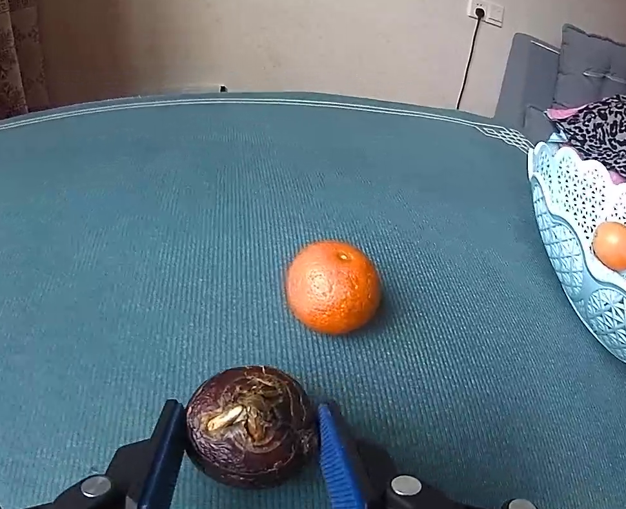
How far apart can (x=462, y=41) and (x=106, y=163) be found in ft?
4.964

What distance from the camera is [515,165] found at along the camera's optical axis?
0.383 m

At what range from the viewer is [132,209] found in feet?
0.711

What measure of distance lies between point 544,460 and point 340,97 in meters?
0.409

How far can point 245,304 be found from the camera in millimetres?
175

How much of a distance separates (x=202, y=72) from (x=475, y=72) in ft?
3.478

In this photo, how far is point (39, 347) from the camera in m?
0.136

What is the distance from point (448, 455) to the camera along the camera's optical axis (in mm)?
134

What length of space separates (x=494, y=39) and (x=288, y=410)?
5.654ft

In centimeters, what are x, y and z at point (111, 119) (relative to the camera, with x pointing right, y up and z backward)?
(-18.3, 13.5, -32.6)

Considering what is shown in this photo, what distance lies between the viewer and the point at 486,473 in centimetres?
13.0

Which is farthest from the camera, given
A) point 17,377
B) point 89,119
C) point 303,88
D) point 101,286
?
point 303,88

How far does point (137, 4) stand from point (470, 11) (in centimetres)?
116.9

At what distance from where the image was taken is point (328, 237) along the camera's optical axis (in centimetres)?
22.3

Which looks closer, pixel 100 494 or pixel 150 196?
pixel 100 494

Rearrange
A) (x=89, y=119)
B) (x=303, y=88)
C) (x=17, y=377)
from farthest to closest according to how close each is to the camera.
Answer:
(x=303, y=88) → (x=89, y=119) → (x=17, y=377)

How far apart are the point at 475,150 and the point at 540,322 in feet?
0.779

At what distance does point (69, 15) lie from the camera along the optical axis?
0.912m

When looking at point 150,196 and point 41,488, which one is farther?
point 150,196

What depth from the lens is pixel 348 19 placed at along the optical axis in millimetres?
1194

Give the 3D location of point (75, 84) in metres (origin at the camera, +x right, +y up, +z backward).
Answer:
(-0.751, 0.604, -1.067)

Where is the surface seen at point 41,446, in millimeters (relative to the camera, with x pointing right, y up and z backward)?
(-96, -67, -106)

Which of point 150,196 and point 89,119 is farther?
point 89,119
